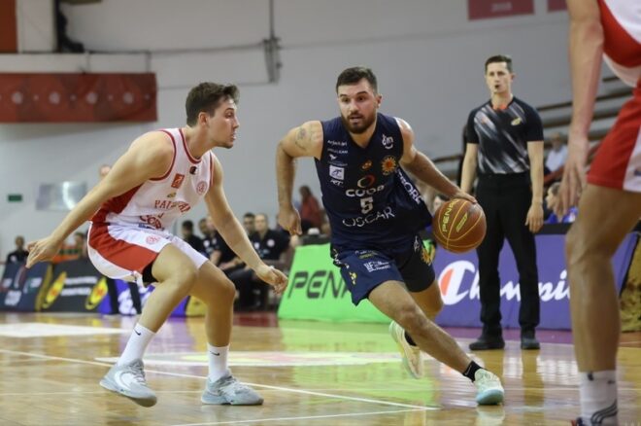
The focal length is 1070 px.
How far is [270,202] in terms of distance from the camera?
69.7 feet

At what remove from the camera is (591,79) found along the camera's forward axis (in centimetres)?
330

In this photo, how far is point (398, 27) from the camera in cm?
2048

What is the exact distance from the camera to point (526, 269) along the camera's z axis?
332 inches

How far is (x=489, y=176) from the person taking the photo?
8414 mm

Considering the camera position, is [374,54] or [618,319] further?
[374,54]

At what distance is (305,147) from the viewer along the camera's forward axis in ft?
19.1

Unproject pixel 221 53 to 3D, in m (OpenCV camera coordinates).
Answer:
(-1.98, -3.18, 21.52)

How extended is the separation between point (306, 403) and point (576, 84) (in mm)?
2583

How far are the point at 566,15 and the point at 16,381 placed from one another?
15.1 m

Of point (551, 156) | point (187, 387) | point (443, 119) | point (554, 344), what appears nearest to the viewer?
point (187, 387)

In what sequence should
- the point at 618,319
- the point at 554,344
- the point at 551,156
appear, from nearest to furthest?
the point at 618,319, the point at 554,344, the point at 551,156

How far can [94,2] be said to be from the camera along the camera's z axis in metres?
22.0

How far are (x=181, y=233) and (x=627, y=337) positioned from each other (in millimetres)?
12914

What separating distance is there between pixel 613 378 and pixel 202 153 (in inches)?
108

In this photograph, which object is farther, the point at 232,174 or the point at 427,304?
the point at 232,174

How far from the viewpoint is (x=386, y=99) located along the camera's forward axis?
20.6 metres

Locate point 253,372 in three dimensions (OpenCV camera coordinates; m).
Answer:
(-0.43, 1.03, 6.94)

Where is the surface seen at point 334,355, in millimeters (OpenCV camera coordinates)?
(108, 1087, 8203)

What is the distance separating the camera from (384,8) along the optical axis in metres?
20.7

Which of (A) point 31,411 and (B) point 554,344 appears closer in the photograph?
(A) point 31,411

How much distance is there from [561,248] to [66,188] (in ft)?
48.1

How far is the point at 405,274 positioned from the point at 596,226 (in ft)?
9.04
